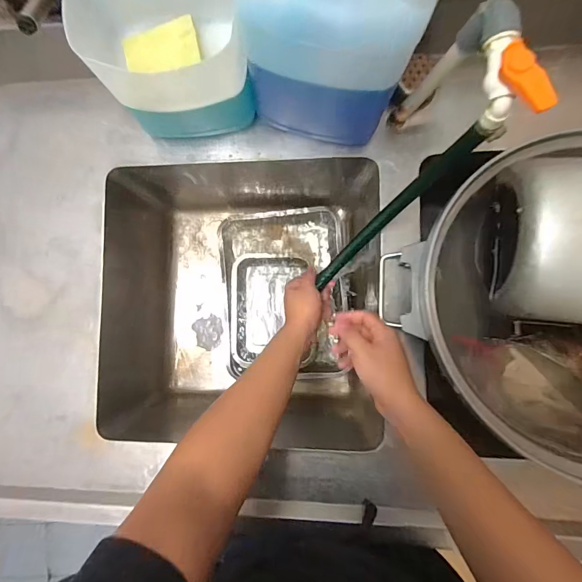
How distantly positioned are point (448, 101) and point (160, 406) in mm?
787

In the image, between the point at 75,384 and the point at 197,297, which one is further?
the point at 197,297

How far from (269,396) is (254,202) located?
0.48 m

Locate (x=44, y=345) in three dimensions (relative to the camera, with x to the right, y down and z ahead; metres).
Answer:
(-0.425, 0.092, 0.573)

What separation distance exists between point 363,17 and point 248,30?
0.381ft

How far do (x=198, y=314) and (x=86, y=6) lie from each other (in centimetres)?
63.2

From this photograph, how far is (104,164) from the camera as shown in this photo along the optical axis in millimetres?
570

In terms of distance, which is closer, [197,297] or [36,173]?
[36,173]

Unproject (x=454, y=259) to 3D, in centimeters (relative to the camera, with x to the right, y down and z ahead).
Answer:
(27.1, -5.5, 62.2)

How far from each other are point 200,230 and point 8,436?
55.6cm

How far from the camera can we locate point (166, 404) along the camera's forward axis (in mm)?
787

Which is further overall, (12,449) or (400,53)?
(12,449)

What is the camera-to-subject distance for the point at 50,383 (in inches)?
22.55

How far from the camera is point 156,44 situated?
414mm

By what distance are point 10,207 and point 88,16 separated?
371 mm

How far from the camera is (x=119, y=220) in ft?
2.00

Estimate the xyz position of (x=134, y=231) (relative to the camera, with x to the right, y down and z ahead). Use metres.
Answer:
(-0.316, -0.120, 0.674)

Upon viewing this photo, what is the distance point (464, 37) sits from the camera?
363mm

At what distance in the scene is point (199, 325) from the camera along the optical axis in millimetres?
860

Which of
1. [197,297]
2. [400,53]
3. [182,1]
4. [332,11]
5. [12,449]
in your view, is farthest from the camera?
[197,297]

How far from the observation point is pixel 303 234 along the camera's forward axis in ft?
2.72

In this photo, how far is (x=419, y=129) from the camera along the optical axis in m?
0.58

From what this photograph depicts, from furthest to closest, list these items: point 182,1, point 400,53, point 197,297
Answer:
point 197,297 > point 182,1 > point 400,53
